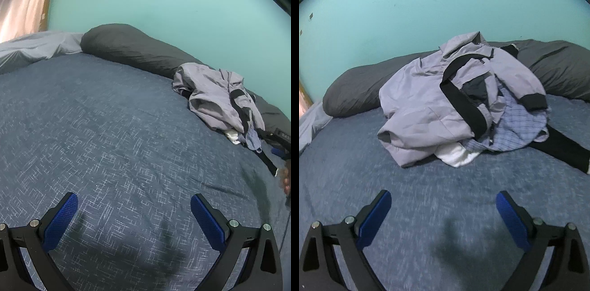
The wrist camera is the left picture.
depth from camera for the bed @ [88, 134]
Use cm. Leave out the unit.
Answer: 24.2
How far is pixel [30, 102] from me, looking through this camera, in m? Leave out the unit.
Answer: 0.247
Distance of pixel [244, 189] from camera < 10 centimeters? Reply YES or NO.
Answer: NO
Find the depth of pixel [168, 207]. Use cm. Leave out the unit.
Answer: 19.0
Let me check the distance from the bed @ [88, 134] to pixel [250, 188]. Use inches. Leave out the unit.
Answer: 17.1
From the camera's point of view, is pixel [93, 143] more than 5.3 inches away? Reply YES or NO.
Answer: YES
